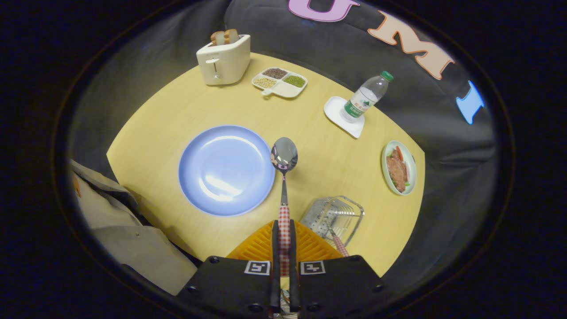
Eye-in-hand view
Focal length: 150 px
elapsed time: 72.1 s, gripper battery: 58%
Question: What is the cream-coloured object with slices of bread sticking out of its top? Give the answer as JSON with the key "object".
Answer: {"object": "toaster"}

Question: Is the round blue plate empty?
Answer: Yes, the round blue plate is empty.

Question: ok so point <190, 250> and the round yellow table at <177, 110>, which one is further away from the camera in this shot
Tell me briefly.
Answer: The round yellow table at <177, 110> is the farther one.

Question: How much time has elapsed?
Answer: The elapsed time is 72.1 s.

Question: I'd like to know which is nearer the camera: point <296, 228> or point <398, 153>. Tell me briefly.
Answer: Point <296, 228> sits closer.

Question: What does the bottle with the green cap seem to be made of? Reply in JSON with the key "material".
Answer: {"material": "clear plastic"}

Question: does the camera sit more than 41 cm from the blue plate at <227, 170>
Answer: no

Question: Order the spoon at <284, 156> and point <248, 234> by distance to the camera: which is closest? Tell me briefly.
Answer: The spoon at <284, 156> is closer to the camera.

